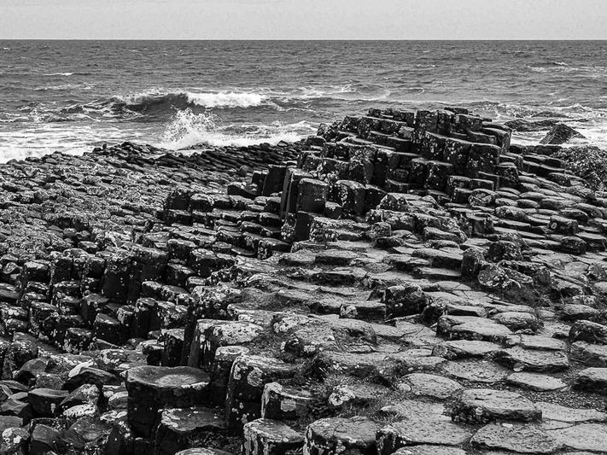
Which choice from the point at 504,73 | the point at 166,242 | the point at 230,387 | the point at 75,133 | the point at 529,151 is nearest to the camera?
the point at 230,387

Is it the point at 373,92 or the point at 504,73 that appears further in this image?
the point at 504,73

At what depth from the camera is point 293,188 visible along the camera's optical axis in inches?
485

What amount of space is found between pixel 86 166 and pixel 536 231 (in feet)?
51.5

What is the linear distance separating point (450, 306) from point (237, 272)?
2.71m

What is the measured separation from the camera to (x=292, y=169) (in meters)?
13.5

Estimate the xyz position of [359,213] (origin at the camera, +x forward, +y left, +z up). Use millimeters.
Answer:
(11936, -795, 193)

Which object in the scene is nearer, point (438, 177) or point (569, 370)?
point (569, 370)

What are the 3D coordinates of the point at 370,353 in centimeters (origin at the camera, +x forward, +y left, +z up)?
(645, -51, -96)

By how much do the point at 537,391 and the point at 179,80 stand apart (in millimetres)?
66320

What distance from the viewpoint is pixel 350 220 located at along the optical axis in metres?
11.4

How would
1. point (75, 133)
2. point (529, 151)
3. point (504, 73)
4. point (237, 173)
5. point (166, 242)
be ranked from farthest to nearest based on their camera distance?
point (504, 73), point (75, 133), point (237, 173), point (529, 151), point (166, 242)

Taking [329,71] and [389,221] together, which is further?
[329,71]

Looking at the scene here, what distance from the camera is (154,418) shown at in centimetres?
665

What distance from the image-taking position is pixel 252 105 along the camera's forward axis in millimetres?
50949

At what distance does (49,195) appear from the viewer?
18979 mm

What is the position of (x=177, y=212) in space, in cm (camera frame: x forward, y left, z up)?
(1409, 210, 24)

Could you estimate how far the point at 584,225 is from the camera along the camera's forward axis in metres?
11.1

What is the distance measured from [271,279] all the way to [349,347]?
209 cm

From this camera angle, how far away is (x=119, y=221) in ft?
53.5

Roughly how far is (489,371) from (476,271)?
2.34 m

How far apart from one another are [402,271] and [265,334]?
228 cm

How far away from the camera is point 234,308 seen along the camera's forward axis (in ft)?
24.6
